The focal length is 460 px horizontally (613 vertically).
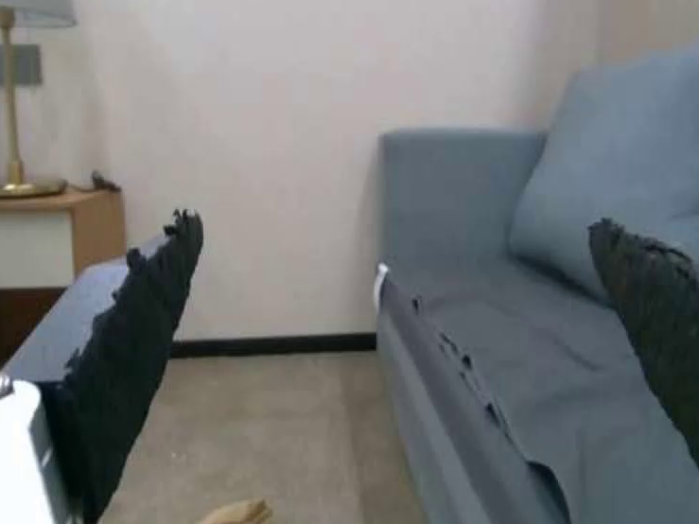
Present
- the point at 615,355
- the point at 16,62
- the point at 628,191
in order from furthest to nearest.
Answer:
1. the point at 16,62
2. the point at 628,191
3. the point at 615,355

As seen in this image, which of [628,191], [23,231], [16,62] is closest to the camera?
[628,191]

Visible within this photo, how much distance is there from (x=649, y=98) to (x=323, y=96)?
2.982ft

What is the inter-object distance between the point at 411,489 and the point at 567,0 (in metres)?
1.294

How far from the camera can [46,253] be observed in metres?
1.147

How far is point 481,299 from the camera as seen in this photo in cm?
97.4

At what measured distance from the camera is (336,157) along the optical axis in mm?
1520

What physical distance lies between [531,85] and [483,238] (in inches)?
18.71

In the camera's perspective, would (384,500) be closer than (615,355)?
No

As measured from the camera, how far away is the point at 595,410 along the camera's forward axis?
57.8cm

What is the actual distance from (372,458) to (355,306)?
1.795 feet

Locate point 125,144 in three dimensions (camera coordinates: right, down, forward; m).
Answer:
(-0.710, -0.281, 1.448)

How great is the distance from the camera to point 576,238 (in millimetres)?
1034

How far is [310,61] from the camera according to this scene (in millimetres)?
1466

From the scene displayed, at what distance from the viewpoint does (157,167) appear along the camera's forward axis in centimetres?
146.8

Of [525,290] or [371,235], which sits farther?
[371,235]

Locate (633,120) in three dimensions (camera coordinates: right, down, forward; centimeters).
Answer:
(61.8, -23.1, 97.8)

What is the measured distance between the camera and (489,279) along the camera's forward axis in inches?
43.98

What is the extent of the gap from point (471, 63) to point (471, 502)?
3.974 feet

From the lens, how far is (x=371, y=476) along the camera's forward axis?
1.055 meters

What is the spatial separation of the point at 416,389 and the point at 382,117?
843mm

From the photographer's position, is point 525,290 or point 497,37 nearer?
point 525,290

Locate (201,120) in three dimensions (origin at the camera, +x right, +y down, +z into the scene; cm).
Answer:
(-47.2, -34.1, 146.1)
